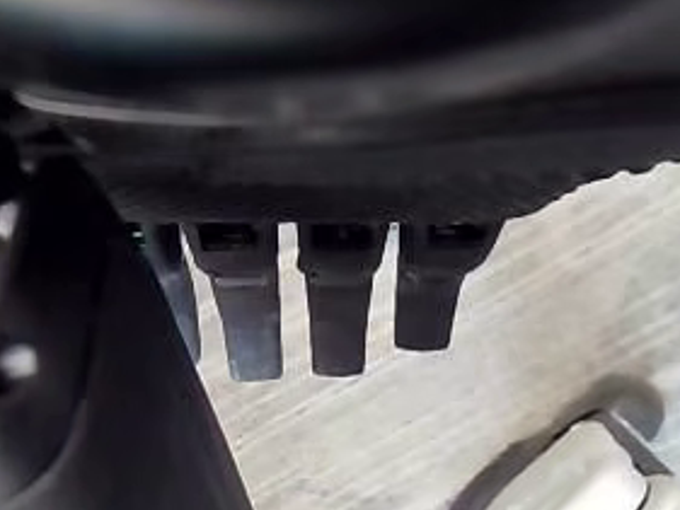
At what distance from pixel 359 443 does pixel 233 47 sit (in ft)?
1.966

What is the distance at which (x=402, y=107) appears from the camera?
60 millimetres

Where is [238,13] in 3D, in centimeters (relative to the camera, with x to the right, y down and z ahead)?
(-0.7, -1.6, 5.0)

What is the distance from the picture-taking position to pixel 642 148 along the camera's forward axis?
72mm

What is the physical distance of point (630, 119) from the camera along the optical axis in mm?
65

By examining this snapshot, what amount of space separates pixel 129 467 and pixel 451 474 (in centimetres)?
58.3

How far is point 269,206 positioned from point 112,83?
0.033 metres

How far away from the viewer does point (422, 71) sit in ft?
0.186

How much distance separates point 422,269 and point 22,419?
10.4 cm

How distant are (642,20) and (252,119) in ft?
0.098

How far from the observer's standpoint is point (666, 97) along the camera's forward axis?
0.063 metres

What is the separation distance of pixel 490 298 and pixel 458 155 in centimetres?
52.8

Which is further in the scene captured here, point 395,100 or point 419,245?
point 419,245

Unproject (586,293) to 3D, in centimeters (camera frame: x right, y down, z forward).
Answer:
(18.9, 3.1, 56.6)

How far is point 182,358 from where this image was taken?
0.067 m

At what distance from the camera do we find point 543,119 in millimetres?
65

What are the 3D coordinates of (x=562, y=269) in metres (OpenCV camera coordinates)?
(0.172, 0.012, 0.570)

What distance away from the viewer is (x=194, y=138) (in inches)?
2.55

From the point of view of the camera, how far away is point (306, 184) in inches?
3.05
